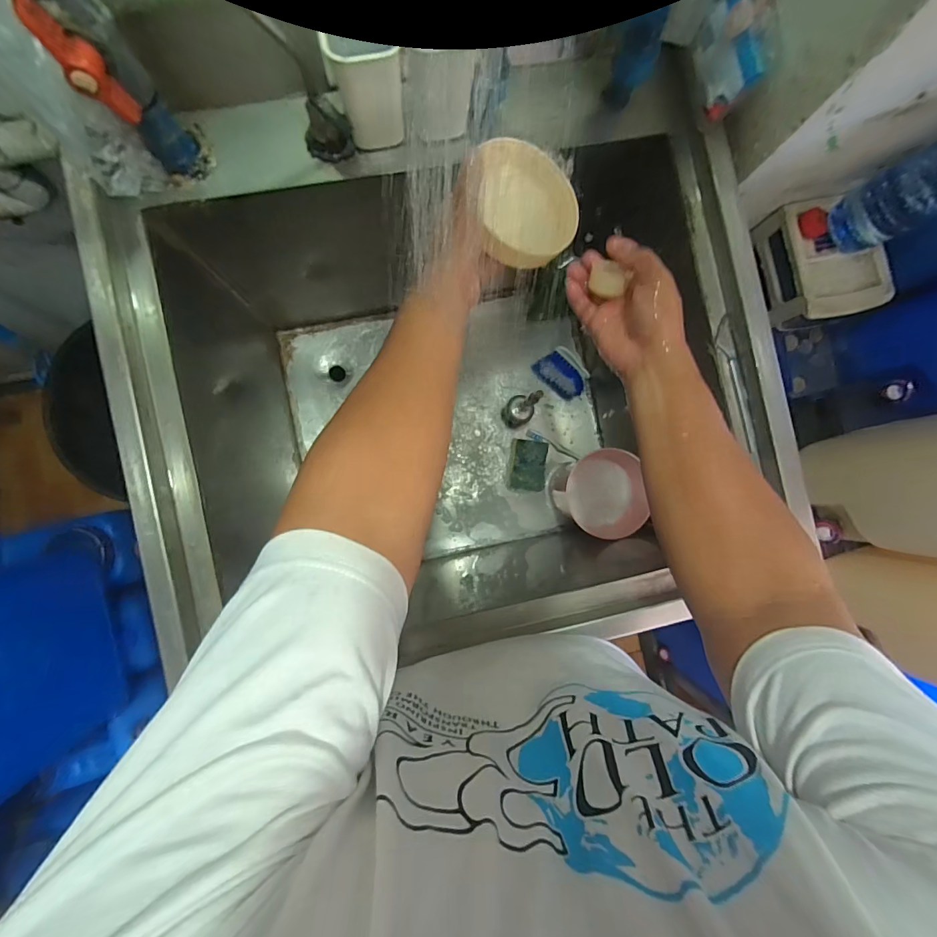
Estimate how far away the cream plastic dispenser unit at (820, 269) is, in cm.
60.6
